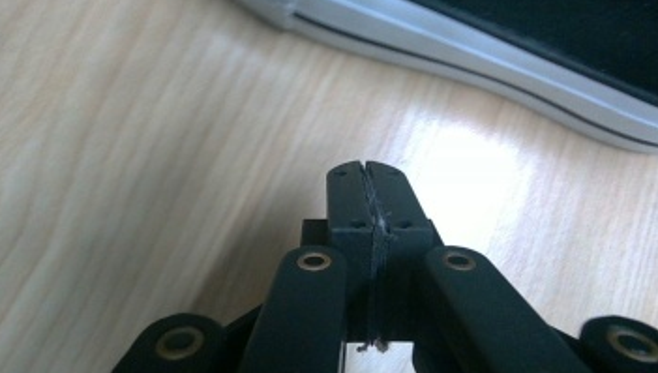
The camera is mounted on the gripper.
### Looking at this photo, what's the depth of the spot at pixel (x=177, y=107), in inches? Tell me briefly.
The depth of the spot at pixel (x=177, y=107) is 5.4 inches.

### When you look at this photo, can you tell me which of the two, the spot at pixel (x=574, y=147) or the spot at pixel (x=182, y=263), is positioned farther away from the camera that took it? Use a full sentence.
Of the spot at pixel (x=574, y=147) and the spot at pixel (x=182, y=263), the more remote from the camera is the spot at pixel (x=574, y=147).

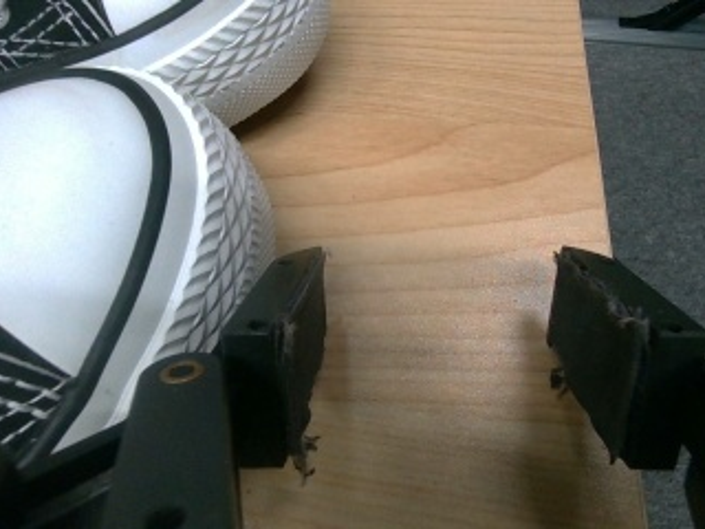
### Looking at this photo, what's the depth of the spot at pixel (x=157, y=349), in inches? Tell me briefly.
The depth of the spot at pixel (x=157, y=349) is 3.1 inches.

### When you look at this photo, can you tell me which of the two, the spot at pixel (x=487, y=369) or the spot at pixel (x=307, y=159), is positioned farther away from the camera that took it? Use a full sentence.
Of the spot at pixel (x=487, y=369) and the spot at pixel (x=307, y=159), the more remote from the camera is the spot at pixel (x=307, y=159).

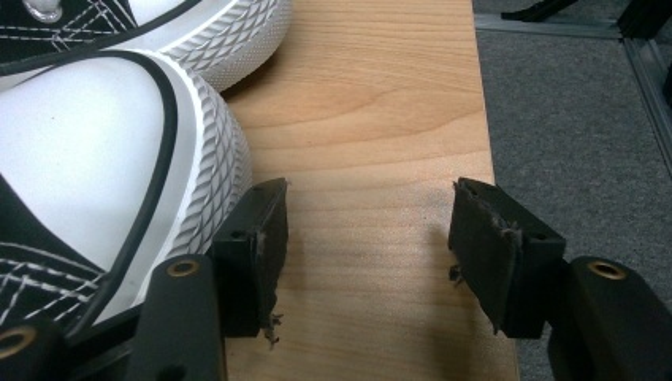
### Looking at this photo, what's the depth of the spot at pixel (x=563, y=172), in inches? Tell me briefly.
The depth of the spot at pixel (x=563, y=172) is 33.1 inches.

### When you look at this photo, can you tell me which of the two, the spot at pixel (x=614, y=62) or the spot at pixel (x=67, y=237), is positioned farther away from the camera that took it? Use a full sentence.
Of the spot at pixel (x=614, y=62) and the spot at pixel (x=67, y=237), the more remote from the camera is the spot at pixel (x=614, y=62).

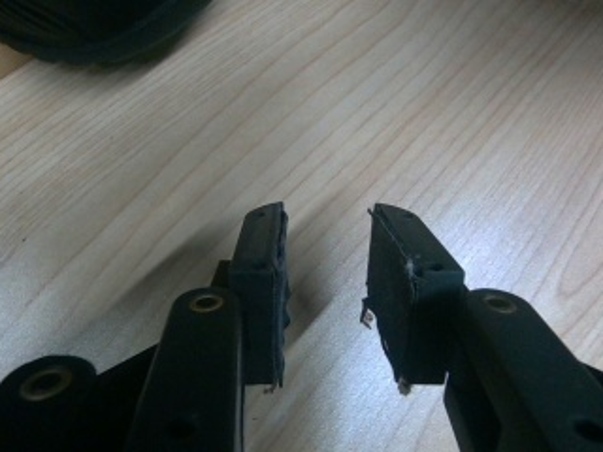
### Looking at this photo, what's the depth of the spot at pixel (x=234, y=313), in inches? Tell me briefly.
The depth of the spot at pixel (x=234, y=313) is 2.7 inches.

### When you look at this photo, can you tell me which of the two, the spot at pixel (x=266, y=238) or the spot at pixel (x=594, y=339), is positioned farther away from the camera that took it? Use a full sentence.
Of the spot at pixel (x=266, y=238) and the spot at pixel (x=594, y=339), the more remote from the camera is the spot at pixel (x=594, y=339).

